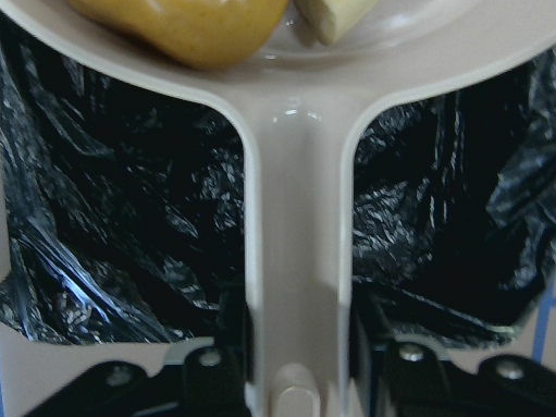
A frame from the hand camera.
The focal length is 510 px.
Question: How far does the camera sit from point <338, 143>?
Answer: around 14.2 centimeters

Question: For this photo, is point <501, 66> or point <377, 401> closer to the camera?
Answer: point <377, 401>

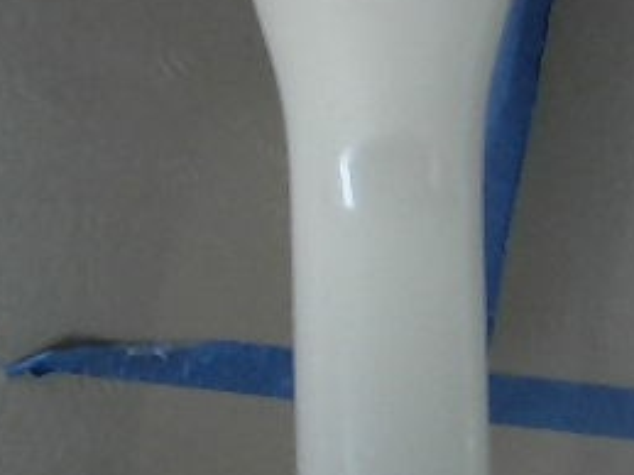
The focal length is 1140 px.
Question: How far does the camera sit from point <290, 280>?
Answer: around 19.6 centimeters

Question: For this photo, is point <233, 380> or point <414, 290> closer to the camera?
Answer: point <414, 290>

